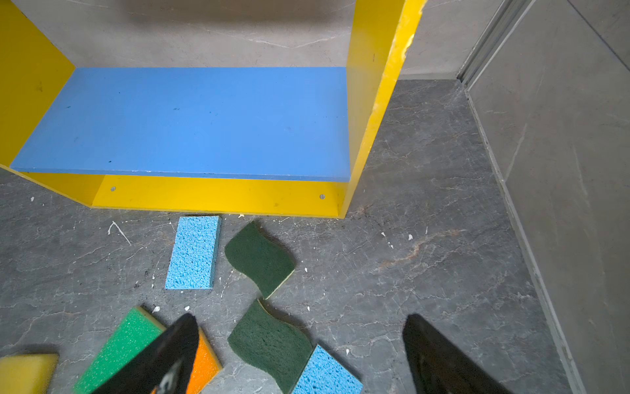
How far from the tips of my gripper is the green sponge @ column 257, row 257?
Answer: About 289 mm
What's the along-axis gap between the gripper tips and the light blue sponge @ column 191, row 268?
Answer: About 226 mm
Left or right: where is the light blue sponge @ column 191, row 268 relative to the jaws?
Answer: Left
Operator question: is the blue board @ column 239, row 123 to the gripper's left in this view?
Answer: Yes
Check the wrist cam and decide if the hand goes up or down to aim at the blue board @ column 239, row 123.
Answer: Up
